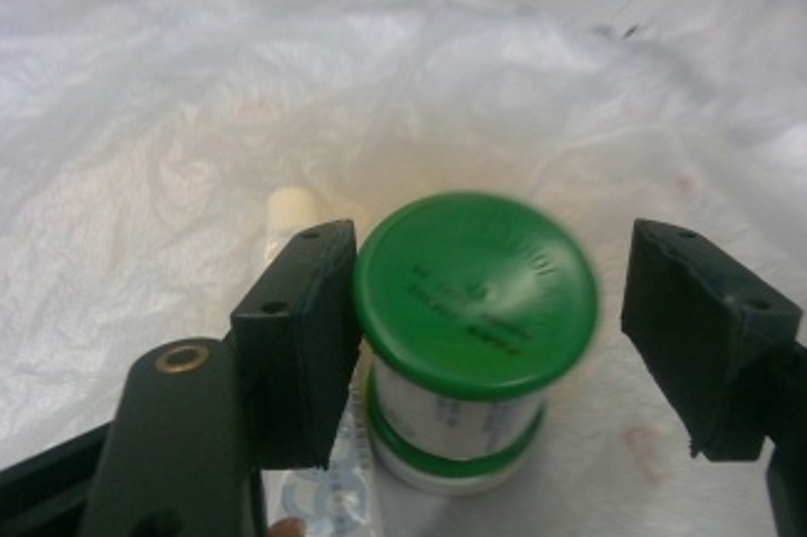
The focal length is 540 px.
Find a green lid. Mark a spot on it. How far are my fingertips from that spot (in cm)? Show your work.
Where the fingertips would meet: pixel (489, 274), depth ≈ 10.8 cm
Green lid: pixel (474, 288), depth ≈ 8.4 cm
Ahead = object depth - fingertip depth = 8.4 - 10.8 = -2.4 cm
Right of the fingertips ≈ -0.3 cm
Down from the fingertips ≈ 0.3 cm
Distance = sqrt(ahead^2 + right^2 + down^2) = sqrt((-2.4)^2 + (-0.3)^2 + 0.3^2) = 2.4 cm
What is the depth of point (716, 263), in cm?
8.6
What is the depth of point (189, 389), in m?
0.065
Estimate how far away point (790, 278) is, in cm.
16.4
